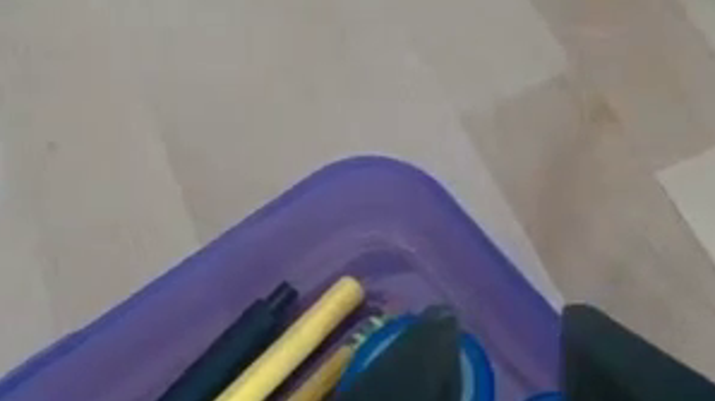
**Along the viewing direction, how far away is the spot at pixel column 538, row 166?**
253mm

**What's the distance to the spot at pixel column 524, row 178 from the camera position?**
251mm

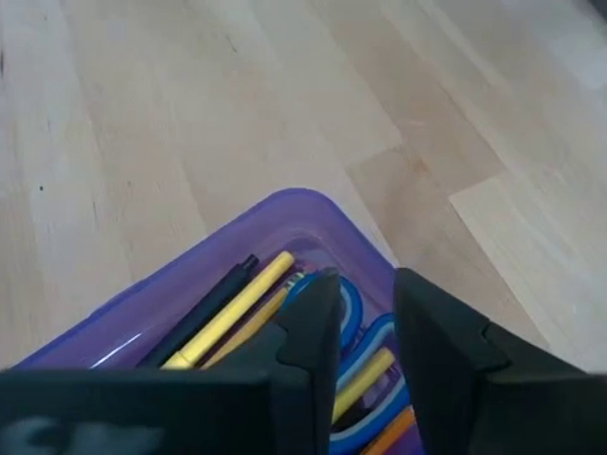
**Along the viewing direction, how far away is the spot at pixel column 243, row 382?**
36mm

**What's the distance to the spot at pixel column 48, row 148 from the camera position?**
285mm

